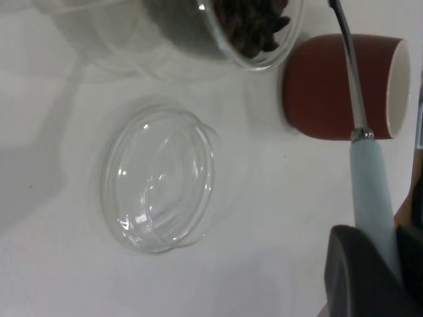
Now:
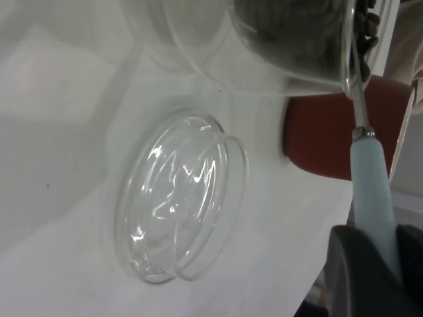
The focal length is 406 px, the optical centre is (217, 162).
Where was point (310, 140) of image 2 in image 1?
[306, 109]
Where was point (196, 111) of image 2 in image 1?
[167, 106]
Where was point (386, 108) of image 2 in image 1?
[371, 65]
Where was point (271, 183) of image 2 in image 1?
[281, 154]
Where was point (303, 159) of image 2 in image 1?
[305, 127]
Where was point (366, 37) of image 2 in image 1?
[281, 16]
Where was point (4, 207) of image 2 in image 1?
out of view
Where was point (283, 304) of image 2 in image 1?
hidden
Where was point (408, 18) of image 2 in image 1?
out of view
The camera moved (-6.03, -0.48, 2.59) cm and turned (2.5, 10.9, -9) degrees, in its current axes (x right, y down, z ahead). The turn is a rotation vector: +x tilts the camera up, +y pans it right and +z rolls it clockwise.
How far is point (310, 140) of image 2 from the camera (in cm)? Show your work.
Same point in image 1: (306, 109)
Lens distortion: small
Without the rotation = (306, 109) rotated by (-2.5, -10.9, 9) degrees = (233, 136)
Disparity in x = 233 - 310 = -77 px
Pixels from centre = 233 - 217 = 16 px
Depth = (focal length * move right - pixels from centre * move ahead) / disparity = (406 * (-6.03) - 16 * 2.59) / (-77) = (-2448.18 - 41.44) / (-77) = -2489.62 / (-77) = 32.3 cm
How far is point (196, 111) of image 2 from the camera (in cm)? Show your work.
Same point in image 1: (167, 106)
Lens distortion: small
Without the rotation = (167, 106) rotated by (-2.5, -10.9, 9) degrees = (95, 108)
Disparity in x = 95 - 196 = -101 px
Pixels from centre = 95 - 217 = -122 px
Depth = (focal length * move right - pixels from centre * move ahead) / disparity = (406 * (-6.03) - (-122) * 2.59) / (-101) = (-2448.18 - (-315.98)) / (-101) = -2132.2 / (-101) = 21.1 cm
